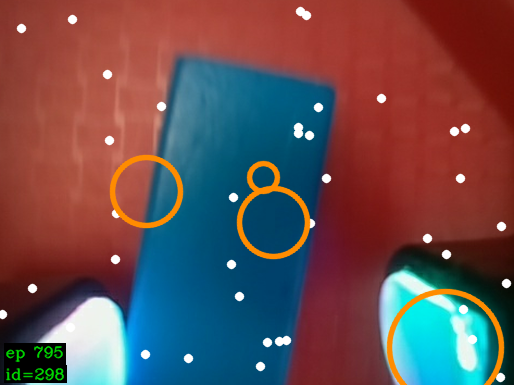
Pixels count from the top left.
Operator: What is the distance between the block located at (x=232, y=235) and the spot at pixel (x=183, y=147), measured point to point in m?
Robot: 0.02
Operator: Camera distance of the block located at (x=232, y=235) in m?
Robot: 0.08
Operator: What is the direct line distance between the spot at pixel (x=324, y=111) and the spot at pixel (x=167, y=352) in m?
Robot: 0.07
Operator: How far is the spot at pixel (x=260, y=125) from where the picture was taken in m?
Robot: 0.08
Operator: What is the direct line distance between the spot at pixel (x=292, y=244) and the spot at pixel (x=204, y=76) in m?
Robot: 0.04
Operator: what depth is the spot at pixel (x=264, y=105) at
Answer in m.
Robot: 0.08
